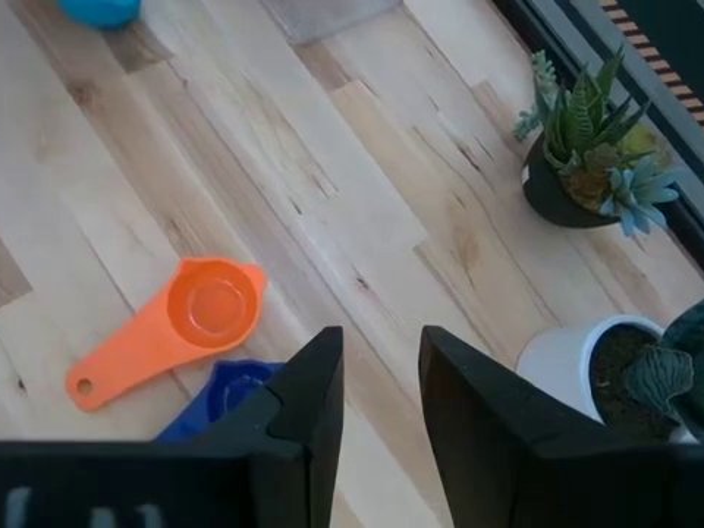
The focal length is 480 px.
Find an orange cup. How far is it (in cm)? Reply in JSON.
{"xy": [197, 320], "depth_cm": 30.7}
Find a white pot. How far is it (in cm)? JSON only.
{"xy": [553, 365], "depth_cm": 33.8}
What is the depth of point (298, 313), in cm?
34.4
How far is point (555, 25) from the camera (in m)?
0.47
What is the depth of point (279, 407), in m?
0.07
